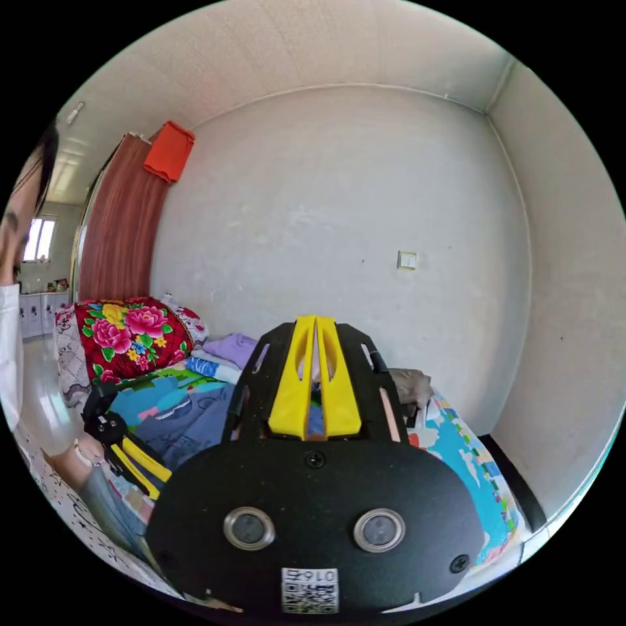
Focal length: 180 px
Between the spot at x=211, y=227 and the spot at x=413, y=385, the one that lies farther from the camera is the spot at x=211, y=227.
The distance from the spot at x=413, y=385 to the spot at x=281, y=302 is 81.5 cm.
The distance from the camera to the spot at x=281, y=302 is 107.3 cm.
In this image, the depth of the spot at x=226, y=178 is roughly 105.7 cm.
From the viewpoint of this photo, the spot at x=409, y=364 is 98.1 cm away.
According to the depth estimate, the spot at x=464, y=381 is 92.9 cm from the camera.
